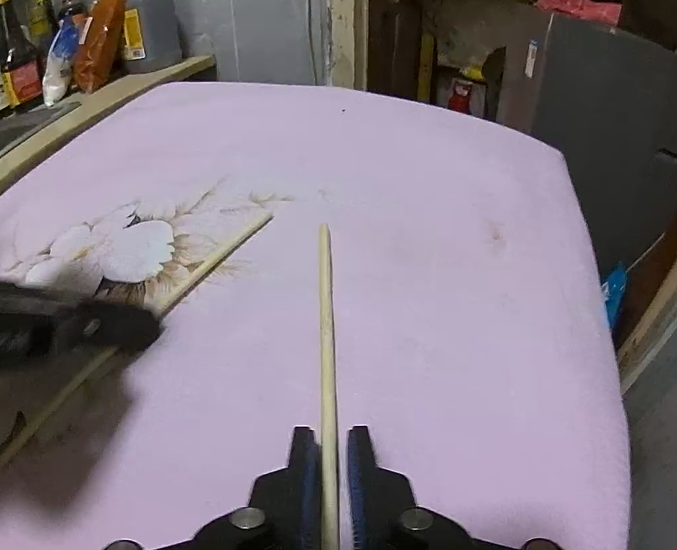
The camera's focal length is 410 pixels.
> What distance is there between the surface at (x=666, y=438) and the surface at (x=474, y=91)?
[A] 132.2 cm
[B] 288.2 cm
A
> Find the distance between the surface at (x=393, y=290) and the surface at (x=204, y=39).
[A] 114.1 cm
[B] 65.9 cm
[C] 197.4 cm
B
> From this vantage point, how far off is the surface at (x=481, y=519)?
[A] 10.6 cm
[B] 6.0 cm
A
> From where this photo was taken, how far away is the surface at (x=474, y=91)?
[A] 141.7 cm
[B] 77.7 cm
[C] 42.6 cm
[D] 258.4 cm
A
> From this vantage point, how far off is the surface at (x=393, y=290)?
[A] 35.0 cm
[B] 18.4 cm
[C] 9.7 cm
B
> Camera distance of the surface at (x=125, y=348)?
[A] 69.9 cm
[B] 15.6 cm
[C] 33.0 cm
[D] 147.9 cm
B
> So how far away from us is the surface at (x=666, y=438) in this picture?
[A] 129.1 cm
[B] 64.6 cm
B
> How far from the surface at (x=481, y=519) is the surface at (x=322, y=483)?
[A] 5.2 cm
[B] 9.9 cm
A
